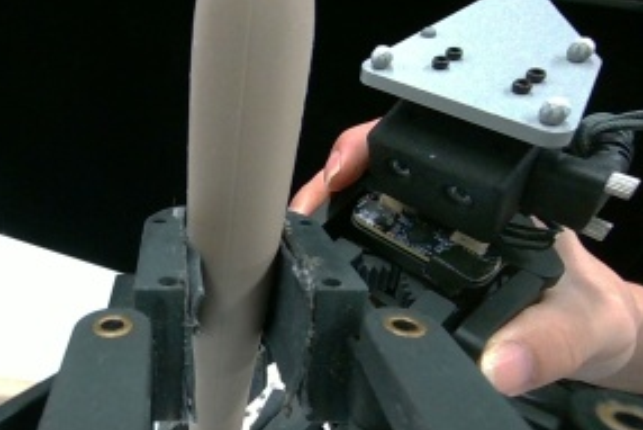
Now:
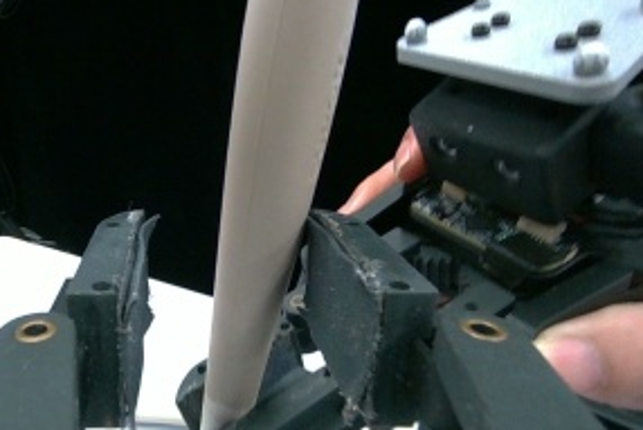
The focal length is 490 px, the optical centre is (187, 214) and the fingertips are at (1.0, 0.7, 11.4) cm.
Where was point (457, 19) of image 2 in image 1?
[408, 44]
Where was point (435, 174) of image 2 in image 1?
[372, 186]
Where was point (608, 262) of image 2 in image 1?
[523, 271]
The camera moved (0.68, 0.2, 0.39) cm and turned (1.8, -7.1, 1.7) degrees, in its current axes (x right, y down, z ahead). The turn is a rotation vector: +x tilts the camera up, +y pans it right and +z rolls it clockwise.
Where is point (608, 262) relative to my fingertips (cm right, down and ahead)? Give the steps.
Match in image 1: (523, 271)
Lens distortion: small, but the parallax is too slight for a reliable depth
Estimated depth ≈ 12.8 cm
Right of the camera = (x − centre x) × depth ÷ focal length = (608 − 187) × 12.8 ÷ 490 = 11.0 cm
Down from the camera = (y − centre y) × depth ÷ focal length = (262 − 214) × 12.8 ÷ 490 = 1.3 cm
Offset = (right, down, depth) − fingertips = (11.0, 1.3, 12.8) − (1.0, 0.7, 11.4) = (10.0, 0.6, 1.4) cm
Would the fingertips close on that exact spot? no
